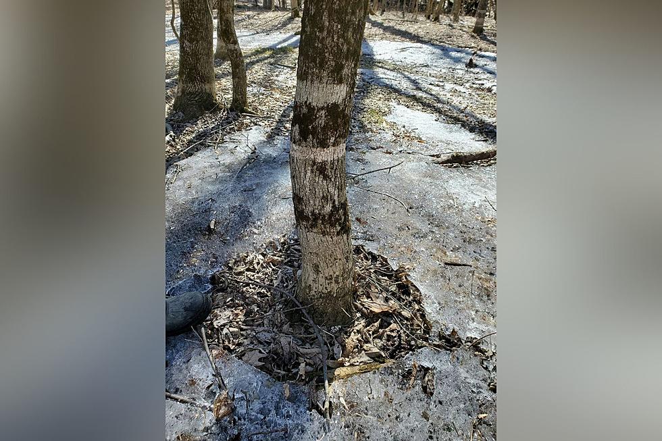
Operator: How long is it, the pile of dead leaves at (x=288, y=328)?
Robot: about 0.62 meters
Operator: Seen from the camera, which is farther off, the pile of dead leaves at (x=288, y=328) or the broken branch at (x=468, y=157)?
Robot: the broken branch
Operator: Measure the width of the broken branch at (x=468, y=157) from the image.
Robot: about 0.05 meters
